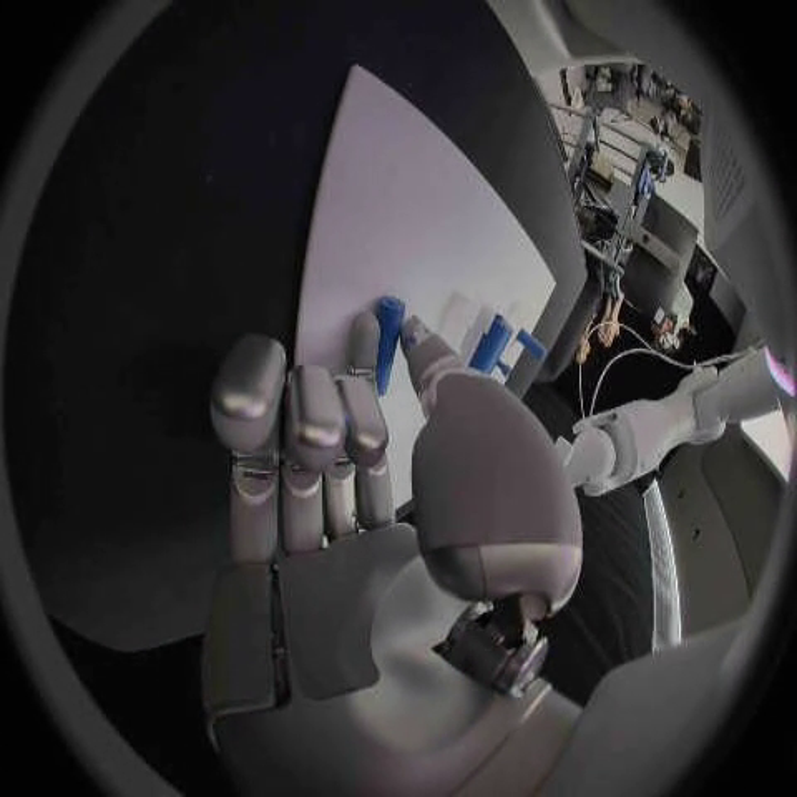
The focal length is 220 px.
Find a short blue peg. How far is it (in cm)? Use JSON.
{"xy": [386, 344], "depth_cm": 13.0}
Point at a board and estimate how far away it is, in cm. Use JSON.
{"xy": [384, 200], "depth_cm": 8.7}
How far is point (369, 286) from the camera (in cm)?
10.9
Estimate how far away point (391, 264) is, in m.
0.109
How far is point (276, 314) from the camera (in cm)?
9.2
